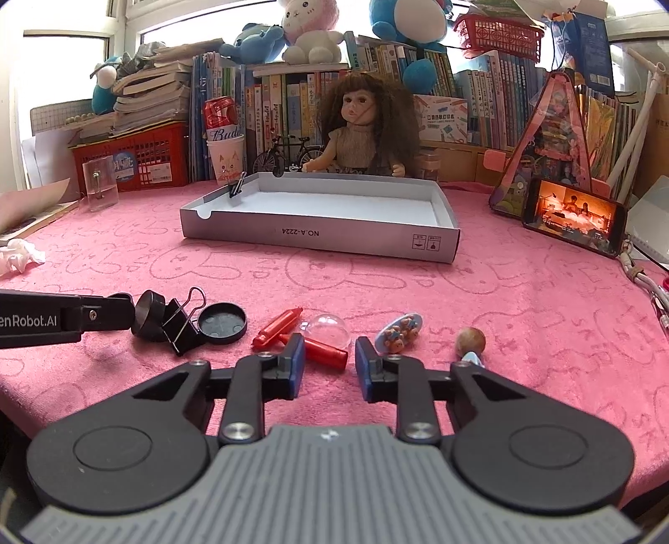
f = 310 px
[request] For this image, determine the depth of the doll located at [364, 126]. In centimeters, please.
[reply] 51
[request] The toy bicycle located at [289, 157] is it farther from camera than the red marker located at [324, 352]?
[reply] Yes.
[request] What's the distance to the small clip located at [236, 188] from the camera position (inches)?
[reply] 18
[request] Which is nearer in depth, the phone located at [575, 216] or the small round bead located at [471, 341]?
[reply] small round bead
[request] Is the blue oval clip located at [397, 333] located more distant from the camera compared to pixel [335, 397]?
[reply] Yes.
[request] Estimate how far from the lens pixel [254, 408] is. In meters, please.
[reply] 0.07
